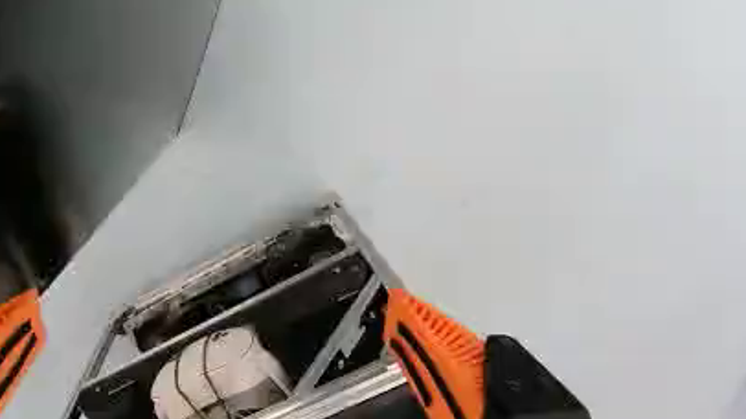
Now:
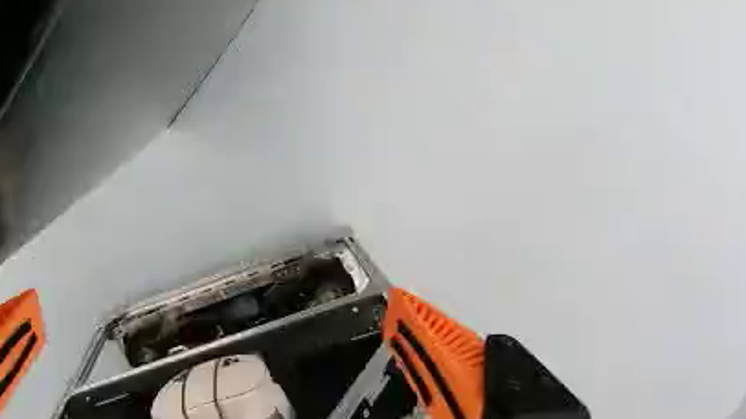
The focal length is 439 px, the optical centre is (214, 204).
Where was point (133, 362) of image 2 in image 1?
[142, 351]
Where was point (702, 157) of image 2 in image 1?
[692, 67]
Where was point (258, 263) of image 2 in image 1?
[252, 241]
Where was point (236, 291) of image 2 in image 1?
[234, 271]
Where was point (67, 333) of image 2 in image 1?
[79, 336]
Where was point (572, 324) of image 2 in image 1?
[581, 258]
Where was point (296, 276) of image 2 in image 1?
[289, 248]
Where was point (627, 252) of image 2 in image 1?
[628, 177]
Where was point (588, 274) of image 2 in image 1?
[591, 205]
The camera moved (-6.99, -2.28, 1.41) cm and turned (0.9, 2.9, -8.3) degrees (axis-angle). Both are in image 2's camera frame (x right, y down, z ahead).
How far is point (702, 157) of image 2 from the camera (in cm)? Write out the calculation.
Same point in image 1: (692, 67)
Lens distortion: too large to triangulate
Estimated depth ≈ 84.0 cm
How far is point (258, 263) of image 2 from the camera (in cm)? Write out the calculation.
Same point in image 1: (252, 241)
Lens distortion: small
Without the rotation = (252, 241) rotated by (-0.9, -2.9, 8.3) degrees = (224, 251)
Shift in x = 224 - 258 = -34 px
Pixels from centre = 224 - 214 = 10 px
Depth = (focal length · move right - pixels from centre · move ahead) / shift = (439 · (-6.99) - 10 · 1.41) / (-34) = (-3068.61 - 14.1) / (-34) = -3082.71 / (-34) = 90.7 cm
